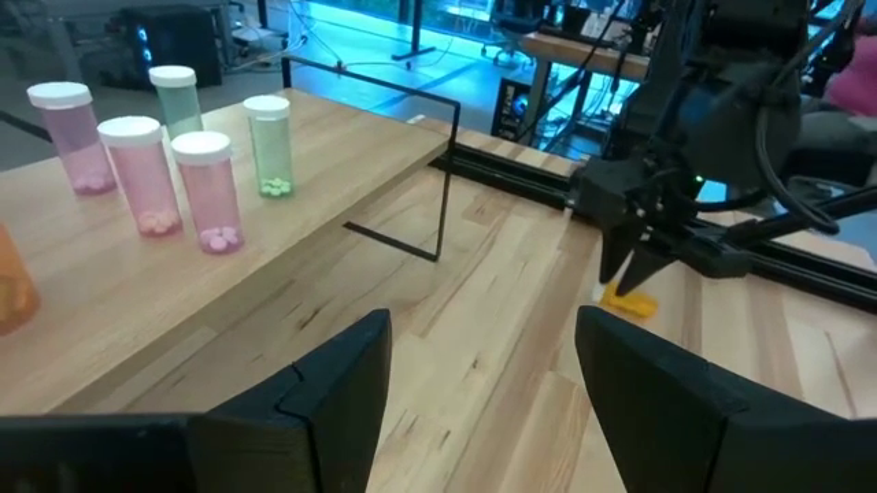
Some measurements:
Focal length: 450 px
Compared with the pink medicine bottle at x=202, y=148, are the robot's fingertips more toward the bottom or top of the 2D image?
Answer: bottom
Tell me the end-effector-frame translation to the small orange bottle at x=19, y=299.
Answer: left: 19.2 centimeters, down: 2.9 centimeters, forward: 7.3 centimeters
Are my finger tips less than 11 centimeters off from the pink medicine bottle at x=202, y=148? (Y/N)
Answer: N
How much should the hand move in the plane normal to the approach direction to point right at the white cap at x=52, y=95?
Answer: left: 22.3 centimeters, up: 5.3 centimeters
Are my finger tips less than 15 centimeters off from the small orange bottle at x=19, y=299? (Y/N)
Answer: N
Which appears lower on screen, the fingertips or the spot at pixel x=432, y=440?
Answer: the spot at pixel x=432, y=440
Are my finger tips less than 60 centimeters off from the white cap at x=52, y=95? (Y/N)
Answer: Y
